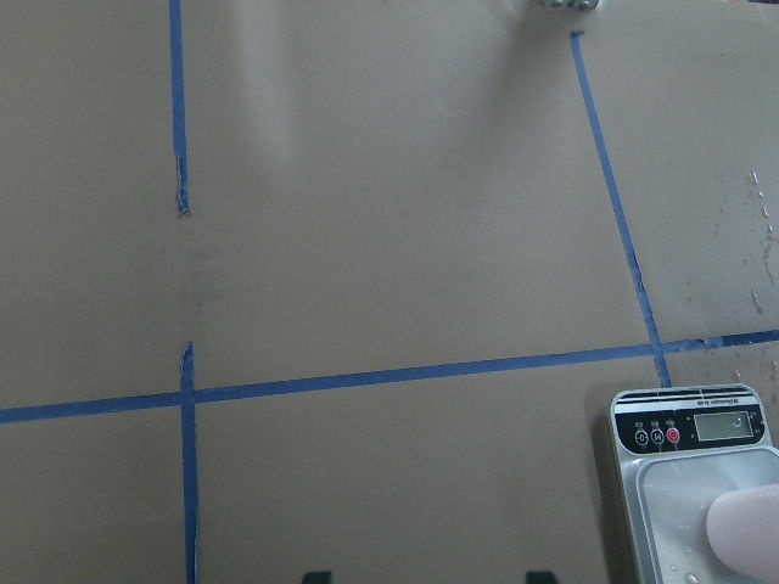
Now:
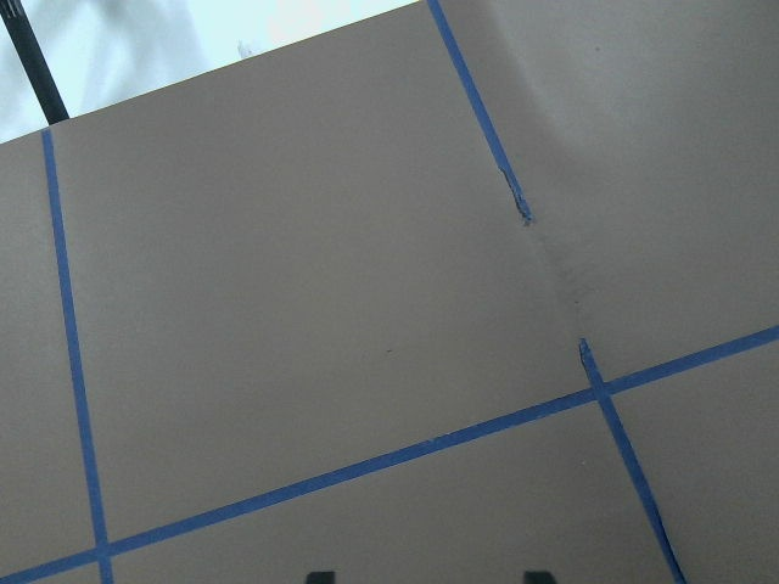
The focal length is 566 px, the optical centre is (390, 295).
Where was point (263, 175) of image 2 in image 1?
out of view
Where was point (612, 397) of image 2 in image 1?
[197, 406]
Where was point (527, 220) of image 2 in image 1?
[181, 213]
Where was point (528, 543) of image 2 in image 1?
[50, 538]
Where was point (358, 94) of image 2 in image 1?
[56, 33]
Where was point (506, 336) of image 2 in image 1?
[113, 321]
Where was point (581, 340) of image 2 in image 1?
[188, 343]
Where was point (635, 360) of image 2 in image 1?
[233, 375]
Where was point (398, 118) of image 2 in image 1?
[89, 71]
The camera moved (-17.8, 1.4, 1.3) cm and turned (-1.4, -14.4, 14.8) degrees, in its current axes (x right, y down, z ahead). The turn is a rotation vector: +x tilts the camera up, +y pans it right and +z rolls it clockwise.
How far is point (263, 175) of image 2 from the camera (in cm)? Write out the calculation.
In image 1: out of view, so can't triangulate
Estimated depth ~ 51.3 cm
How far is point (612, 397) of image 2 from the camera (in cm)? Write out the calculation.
In image 1: (197, 406)
Lens distortion: small
Without the rotation = (197, 406) rotated by (1.4, 14.4, -14.8) degrees = (376, 413)
Shift in x = 376 - 612 = -236 px
Pixels from centre = 376 - 390 = -14 px
Depth = (focal length * move right - pixels from centre * move ahead) / shift = (566 * (-17.8) - (-14) * 1.3) / (-236) = (-10074.8 - (-18.2)) / (-236) = -10056.6 / (-236) = 42.6 cm
